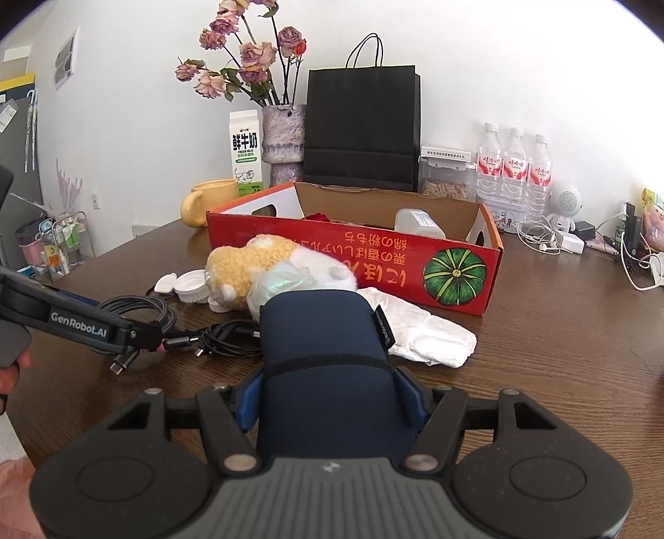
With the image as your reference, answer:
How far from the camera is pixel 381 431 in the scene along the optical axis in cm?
10.2

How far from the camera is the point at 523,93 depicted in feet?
1.59

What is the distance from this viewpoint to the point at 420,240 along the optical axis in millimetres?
262

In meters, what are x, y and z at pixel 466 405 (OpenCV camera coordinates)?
(0.039, 0.031, 0.081)

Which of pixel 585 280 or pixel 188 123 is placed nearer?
pixel 585 280

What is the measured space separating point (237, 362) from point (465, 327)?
19.8 centimetres

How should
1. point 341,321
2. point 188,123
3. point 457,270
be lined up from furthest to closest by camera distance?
point 188,123 → point 457,270 → point 341,321

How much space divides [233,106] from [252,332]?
33.36 inches

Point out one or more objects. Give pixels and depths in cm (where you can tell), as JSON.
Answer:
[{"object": "navy fabric zip pouch", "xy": [324, 344], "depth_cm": 13.0}, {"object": "tangled thin black cables", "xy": [224, 331]}]

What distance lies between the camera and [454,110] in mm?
576

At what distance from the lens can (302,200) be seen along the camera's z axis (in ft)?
1.74

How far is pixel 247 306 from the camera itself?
0.25m

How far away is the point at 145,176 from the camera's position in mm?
1032

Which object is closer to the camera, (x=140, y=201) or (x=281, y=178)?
(x=281, y=178)

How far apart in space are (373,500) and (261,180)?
74.7 centimetres

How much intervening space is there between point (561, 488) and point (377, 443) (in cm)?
6.8

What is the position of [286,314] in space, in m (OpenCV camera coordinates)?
(-0.022, 0.007, 0.150)

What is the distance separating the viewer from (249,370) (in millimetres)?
215
